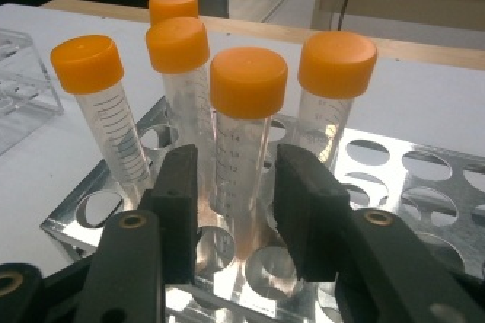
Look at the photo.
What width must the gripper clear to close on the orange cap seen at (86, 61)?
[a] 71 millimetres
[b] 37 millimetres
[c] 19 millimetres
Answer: c
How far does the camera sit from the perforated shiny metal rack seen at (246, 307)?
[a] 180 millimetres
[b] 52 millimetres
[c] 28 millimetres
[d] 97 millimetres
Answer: d
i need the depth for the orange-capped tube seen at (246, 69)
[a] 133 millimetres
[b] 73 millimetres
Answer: b
